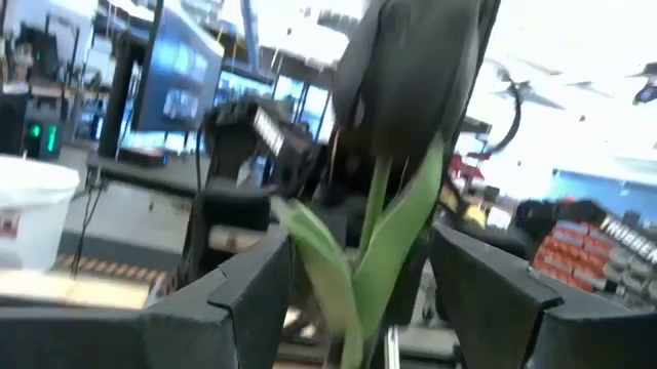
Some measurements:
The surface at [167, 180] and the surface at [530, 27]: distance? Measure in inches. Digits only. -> 171.8
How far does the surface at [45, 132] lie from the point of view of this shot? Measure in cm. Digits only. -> 399.0
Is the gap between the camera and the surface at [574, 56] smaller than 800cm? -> Yes
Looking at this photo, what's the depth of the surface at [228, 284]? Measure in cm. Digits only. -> 6.7
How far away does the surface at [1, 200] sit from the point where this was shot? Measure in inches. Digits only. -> 72.2
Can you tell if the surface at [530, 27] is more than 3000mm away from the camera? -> Yes
